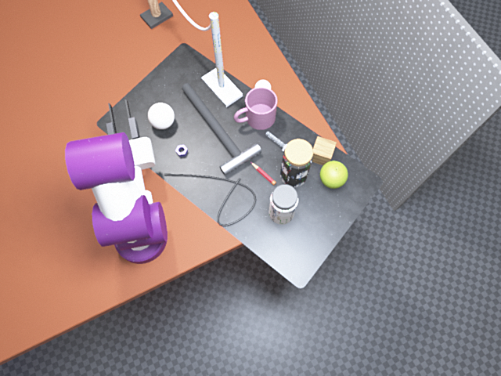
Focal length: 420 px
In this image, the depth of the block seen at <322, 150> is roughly 103.1 cm.
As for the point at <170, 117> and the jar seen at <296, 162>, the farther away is the point at <170, 117>.
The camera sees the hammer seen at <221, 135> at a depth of 107.4 cm.
